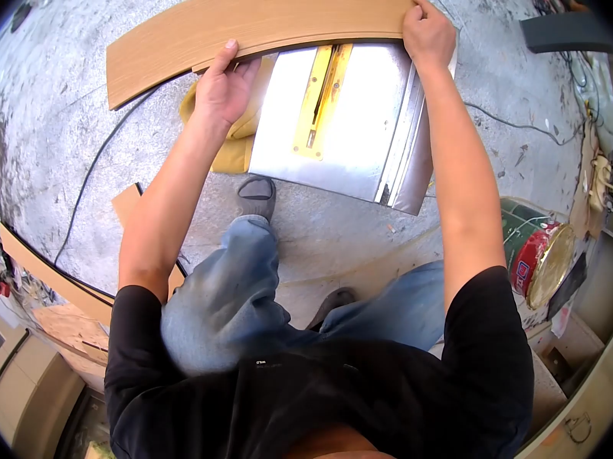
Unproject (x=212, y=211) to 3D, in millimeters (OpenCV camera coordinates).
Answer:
(-282, -56, 675)

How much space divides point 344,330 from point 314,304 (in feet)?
1.041

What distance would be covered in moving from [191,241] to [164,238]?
0.445m

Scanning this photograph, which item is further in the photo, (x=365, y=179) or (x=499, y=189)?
(x=499, y=189)

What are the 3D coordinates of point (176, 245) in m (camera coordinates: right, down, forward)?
(-0.198, 0.024, 0.324)

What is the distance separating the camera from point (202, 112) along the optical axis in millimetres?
278

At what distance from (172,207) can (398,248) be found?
0.673 meters

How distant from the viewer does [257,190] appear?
615 millimetres

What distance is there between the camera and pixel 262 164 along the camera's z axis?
0.353 metres

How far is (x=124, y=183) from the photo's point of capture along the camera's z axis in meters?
0.626

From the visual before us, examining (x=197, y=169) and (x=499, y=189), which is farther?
(x=499, y=189)

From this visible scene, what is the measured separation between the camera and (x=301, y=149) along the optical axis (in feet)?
1.141

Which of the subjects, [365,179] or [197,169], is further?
[365,179]

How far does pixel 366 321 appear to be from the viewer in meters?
0.483

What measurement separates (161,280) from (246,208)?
0.357m

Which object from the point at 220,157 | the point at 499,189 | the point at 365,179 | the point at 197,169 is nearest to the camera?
the point at 197,169

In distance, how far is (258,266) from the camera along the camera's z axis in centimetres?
45.3

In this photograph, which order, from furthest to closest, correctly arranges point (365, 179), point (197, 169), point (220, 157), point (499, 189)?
point (499, 189), point (220, 157), point (365, 179), point (197, 169)

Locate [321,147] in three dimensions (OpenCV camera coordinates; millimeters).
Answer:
(22, -126, 348)

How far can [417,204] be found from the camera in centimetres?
39.0

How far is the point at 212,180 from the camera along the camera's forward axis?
63.6cm

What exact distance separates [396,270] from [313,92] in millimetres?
664

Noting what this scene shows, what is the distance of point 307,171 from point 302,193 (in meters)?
0.311
